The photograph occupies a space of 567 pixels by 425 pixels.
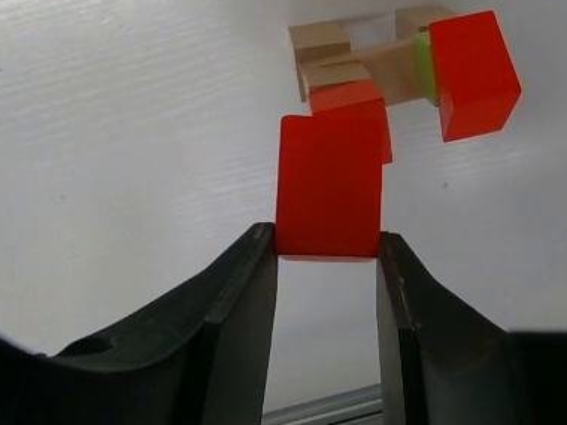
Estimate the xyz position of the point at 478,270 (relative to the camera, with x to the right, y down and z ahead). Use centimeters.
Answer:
(12.3, 3.7, 36.3)

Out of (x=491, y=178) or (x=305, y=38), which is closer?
(x=305, y=38)

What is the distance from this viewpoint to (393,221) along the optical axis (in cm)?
34.3

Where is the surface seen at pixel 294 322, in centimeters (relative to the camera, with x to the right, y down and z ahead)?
(0.8, 6.9, 37.4)

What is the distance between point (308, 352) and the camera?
0.386 metres

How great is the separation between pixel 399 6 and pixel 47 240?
0.751ft

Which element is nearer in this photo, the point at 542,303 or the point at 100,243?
the point at 100,243

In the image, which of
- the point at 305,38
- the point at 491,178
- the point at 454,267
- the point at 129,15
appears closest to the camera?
the point at 305,38

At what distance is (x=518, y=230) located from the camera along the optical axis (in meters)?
0.350

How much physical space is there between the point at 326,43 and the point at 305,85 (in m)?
0.027

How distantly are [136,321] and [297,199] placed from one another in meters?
0.057

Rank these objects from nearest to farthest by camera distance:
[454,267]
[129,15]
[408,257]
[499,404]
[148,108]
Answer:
[499,404], [408,257], [129,15], [148,108], [454,267]

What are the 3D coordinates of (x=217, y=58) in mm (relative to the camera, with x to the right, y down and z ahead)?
(-33, -78, 296)

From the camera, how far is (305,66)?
243 millimetres

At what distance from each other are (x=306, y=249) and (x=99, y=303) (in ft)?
0.828

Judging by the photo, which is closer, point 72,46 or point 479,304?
point 72,46

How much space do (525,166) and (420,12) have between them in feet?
0.389

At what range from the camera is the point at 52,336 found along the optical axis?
1.216 feet

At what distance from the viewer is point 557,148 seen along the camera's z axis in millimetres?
325

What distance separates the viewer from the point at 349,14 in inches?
11.31

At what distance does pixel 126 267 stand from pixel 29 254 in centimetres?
5.2

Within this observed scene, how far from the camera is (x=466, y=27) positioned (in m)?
0.203

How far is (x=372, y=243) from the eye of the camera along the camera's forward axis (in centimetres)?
13.8
